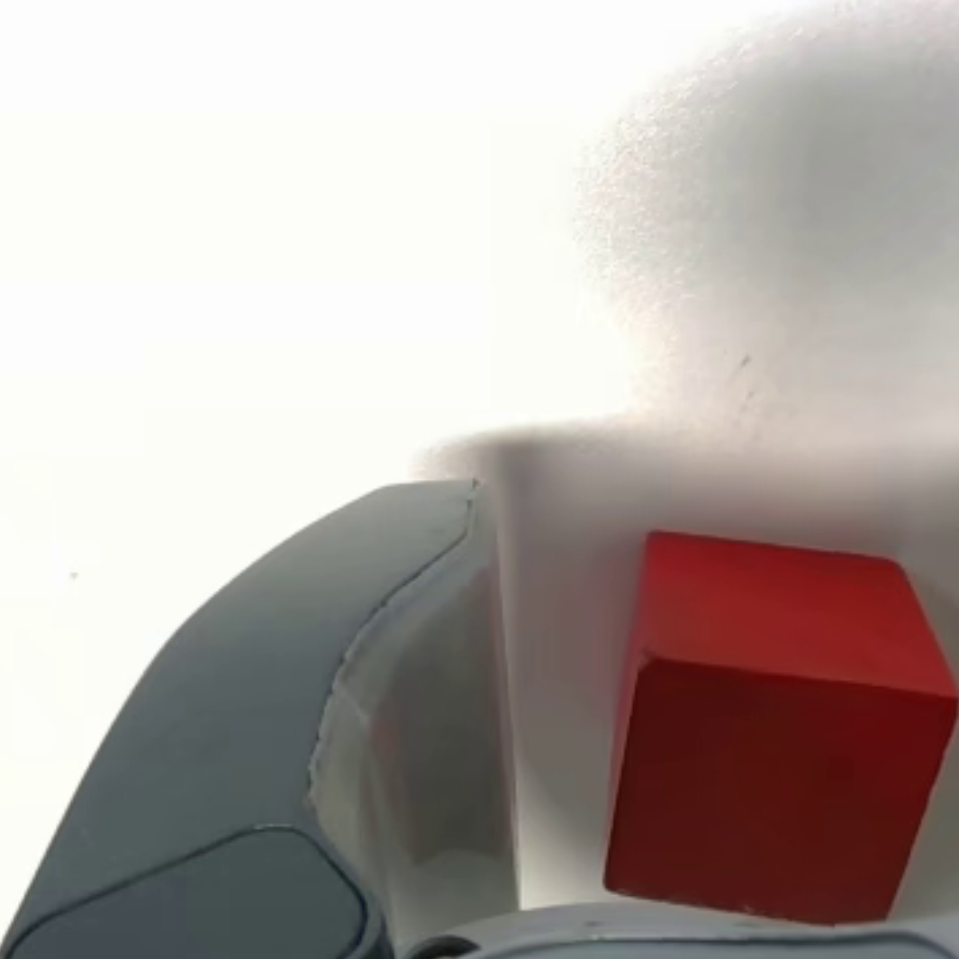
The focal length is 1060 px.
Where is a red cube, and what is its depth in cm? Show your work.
Pixel: (787, 687)
Opposite edges: (623, 709), (941, 754)
Size in the image = sqrt((941 - 623)^2 + (754 - 709)^2) = 321 px
True size: about 4.1 cm
Depth = focal length * true size / size in the image = 1060 * 4.1 / 321 = 13.5 cm
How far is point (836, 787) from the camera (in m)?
0.14
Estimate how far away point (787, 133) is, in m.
0.14
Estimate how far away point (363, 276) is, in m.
0.15
